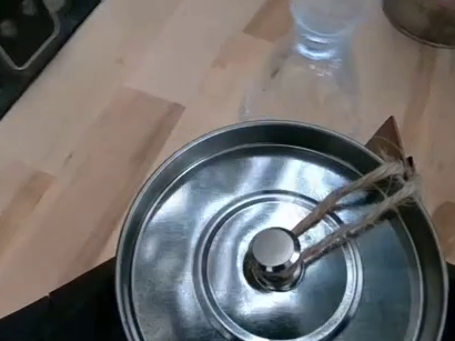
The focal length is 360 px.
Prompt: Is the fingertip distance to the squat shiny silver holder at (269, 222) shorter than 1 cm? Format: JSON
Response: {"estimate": false}

